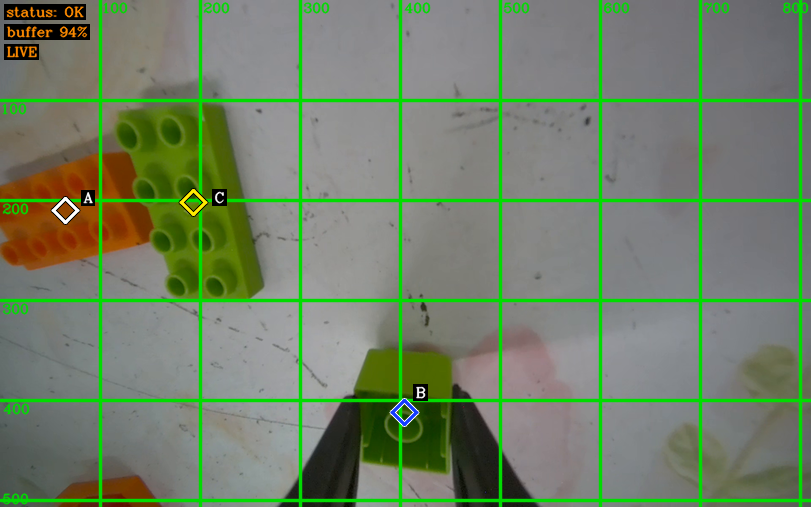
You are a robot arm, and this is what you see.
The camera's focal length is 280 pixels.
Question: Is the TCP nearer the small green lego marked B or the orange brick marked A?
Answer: the small green lego

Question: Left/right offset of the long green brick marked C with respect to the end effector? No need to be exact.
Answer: 7 cm left

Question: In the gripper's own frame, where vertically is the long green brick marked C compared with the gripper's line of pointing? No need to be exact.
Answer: 6 cm up

